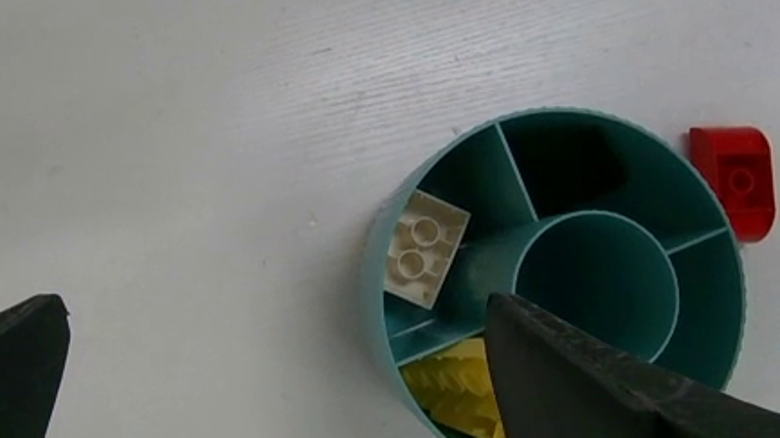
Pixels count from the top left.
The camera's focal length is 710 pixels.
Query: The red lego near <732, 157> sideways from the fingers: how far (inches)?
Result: Something like 9.0in right.
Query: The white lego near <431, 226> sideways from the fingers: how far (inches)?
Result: Something like 2.6in right.
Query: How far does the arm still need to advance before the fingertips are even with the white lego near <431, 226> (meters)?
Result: I'd say 0.122m.
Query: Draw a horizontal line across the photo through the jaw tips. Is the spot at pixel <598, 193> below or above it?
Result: In the photo, the spot at pixel <598, 193> is above the jaw tips.
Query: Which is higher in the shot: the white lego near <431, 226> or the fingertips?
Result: The white lego near <431, 226> is higher in the shot.
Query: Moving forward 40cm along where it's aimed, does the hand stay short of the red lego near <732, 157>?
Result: No
